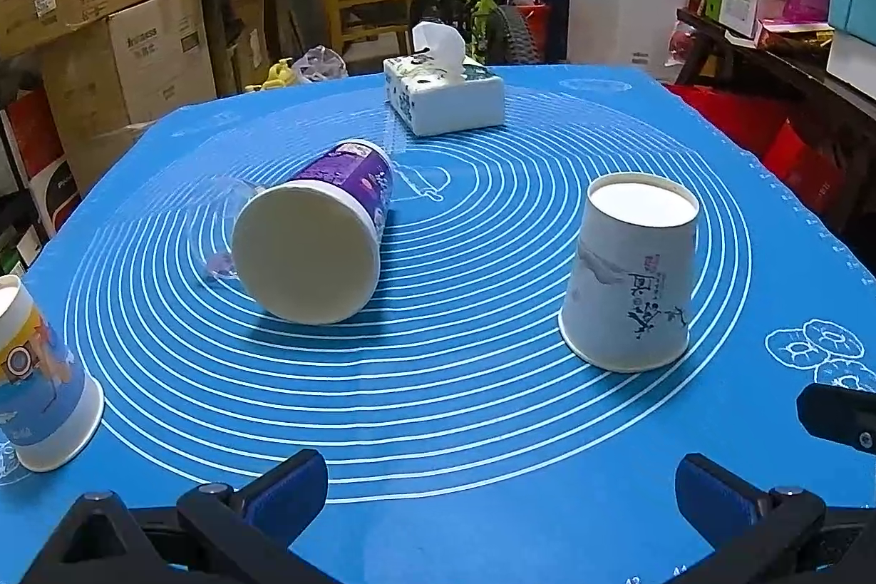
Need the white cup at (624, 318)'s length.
9.3 cm.
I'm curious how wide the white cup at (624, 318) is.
5.4 cm.
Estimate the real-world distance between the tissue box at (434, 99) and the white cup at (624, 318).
30.3 cm.
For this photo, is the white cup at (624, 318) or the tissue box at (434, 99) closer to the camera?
The white cup.
